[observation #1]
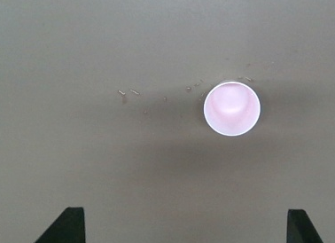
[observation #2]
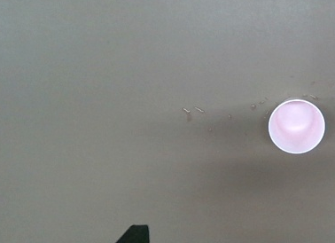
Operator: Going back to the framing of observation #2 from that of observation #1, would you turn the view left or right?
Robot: left
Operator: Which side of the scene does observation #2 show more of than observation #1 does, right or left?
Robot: left
